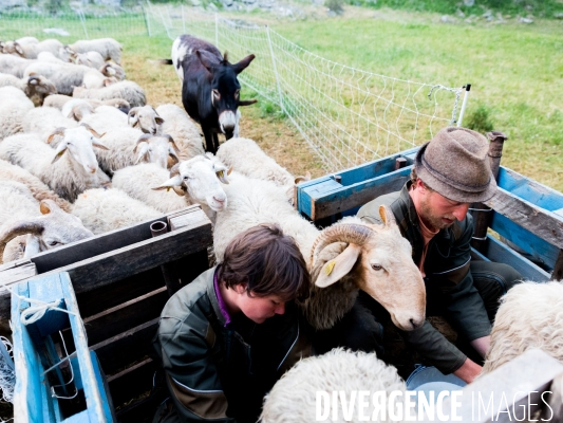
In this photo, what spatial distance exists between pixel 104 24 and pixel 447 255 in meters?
24.6

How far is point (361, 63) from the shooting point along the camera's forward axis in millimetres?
11833

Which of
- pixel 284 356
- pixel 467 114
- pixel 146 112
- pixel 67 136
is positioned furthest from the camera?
pixel 467 114

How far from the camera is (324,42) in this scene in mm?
15663

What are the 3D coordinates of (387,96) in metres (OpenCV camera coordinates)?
(2.43, -2.64, 9.13)

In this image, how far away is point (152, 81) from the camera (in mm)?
11410

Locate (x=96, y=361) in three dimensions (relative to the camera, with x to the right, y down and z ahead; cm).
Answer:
(-92, 74, 195)

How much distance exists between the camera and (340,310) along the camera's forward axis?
231cm

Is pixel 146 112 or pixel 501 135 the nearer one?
pixel 501 135

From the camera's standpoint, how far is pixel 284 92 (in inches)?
348

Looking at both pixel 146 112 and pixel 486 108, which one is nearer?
pixel 146 112

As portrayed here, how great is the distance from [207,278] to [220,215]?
4.93 ft

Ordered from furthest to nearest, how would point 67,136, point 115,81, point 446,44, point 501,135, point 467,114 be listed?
point 446,44 → point 115,81 → point 467,114 → point 67,136 → point 501,135

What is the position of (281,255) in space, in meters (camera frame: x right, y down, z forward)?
(0.00, 0.18, 1.64)

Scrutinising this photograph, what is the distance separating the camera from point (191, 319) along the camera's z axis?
68.7 inches

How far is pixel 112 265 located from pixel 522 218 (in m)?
2.35

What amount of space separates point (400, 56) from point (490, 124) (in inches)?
245

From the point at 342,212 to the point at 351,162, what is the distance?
2.97 meters

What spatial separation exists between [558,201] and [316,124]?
5424mm

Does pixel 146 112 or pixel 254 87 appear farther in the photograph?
pixel 254 87

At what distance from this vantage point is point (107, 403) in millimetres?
1740

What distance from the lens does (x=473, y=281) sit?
273 centimetres

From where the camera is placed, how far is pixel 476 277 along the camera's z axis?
2705 millimetres
